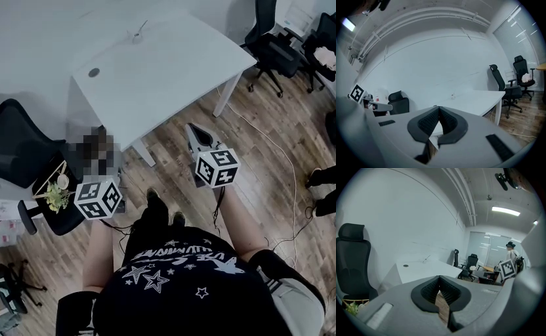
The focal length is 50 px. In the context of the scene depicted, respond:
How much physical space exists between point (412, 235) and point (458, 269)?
0.957 meters

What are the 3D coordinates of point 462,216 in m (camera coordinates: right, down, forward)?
(1.128, -1.799, 2.095)

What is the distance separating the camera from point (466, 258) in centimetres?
255.2

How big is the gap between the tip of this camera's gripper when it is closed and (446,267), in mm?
781

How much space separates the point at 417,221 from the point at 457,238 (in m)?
1.671

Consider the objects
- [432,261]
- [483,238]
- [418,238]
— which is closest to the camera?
[418,238]

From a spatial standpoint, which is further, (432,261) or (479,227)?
(479,227)

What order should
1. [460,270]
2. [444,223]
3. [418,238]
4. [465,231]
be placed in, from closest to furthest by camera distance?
[418,238], [460,270], [444,223], [465,231]

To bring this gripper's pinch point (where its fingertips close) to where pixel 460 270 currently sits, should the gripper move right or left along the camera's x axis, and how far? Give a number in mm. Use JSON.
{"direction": "right", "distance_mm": 343}

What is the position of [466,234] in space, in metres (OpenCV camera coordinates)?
(1.511, -0.988, 2.641)

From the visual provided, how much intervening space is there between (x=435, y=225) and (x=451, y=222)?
71.6 centimetres

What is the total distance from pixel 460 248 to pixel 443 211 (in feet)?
6.305

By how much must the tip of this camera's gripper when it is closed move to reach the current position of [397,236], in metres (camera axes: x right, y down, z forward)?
(-0.567, -0.241, 0.399)

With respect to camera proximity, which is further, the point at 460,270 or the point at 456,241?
the point at 456,241

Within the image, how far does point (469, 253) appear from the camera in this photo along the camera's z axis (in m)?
2.481

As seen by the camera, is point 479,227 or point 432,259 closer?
point 432,259

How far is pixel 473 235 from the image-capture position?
245.0 cm

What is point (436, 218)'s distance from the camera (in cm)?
92.9

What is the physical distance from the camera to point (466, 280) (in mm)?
1809

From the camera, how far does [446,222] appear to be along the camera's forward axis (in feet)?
3.942

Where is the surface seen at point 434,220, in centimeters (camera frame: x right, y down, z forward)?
(-13.0, -61.2, 90.7)

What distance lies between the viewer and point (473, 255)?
87.42 inches

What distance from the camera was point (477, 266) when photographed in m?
2.189

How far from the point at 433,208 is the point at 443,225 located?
0.455m

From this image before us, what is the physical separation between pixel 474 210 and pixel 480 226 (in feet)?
3.176

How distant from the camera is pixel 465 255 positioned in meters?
2.597

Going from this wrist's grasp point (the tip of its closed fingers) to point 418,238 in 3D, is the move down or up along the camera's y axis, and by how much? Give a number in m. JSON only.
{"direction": "up", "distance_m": 0.256}
